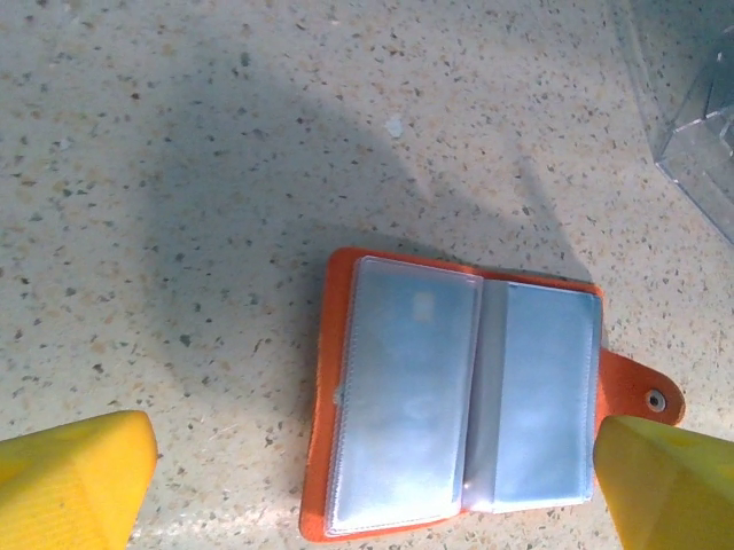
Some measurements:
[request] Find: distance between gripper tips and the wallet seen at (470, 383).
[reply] 9.7 centimetres
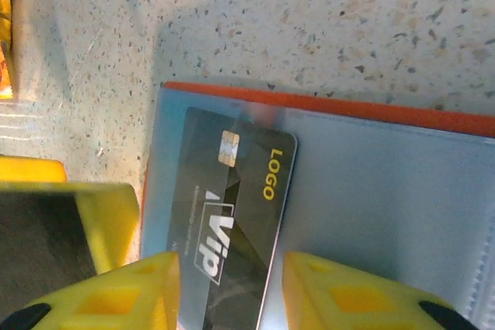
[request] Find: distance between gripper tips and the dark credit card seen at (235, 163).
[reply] 3.5 centimetres
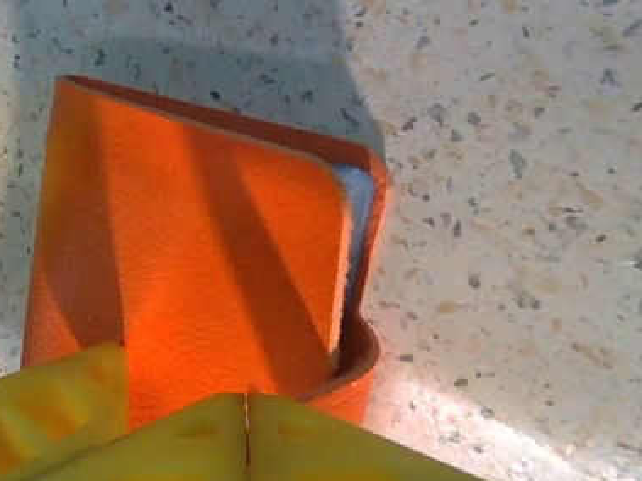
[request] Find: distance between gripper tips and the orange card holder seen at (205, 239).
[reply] 3.4 centimetres
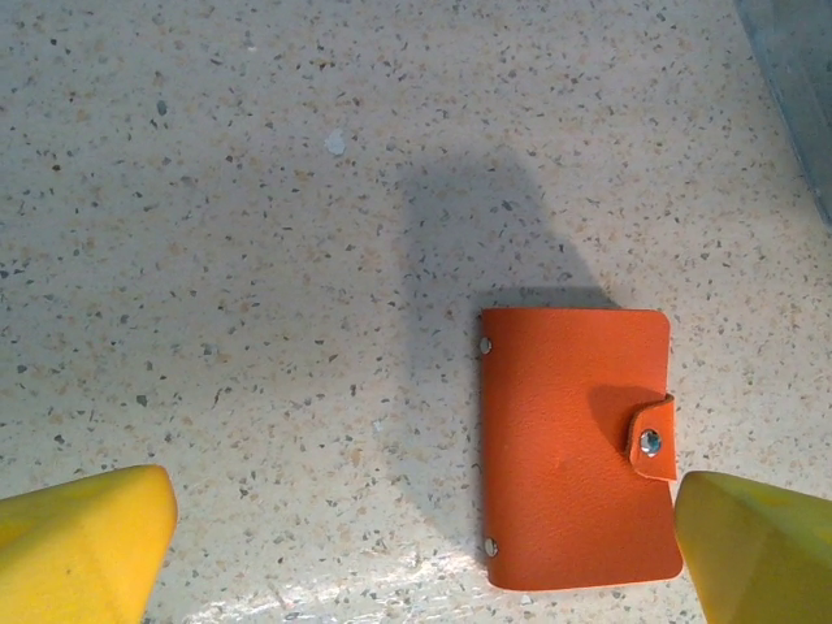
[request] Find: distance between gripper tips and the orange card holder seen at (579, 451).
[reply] 11.6 centimetres
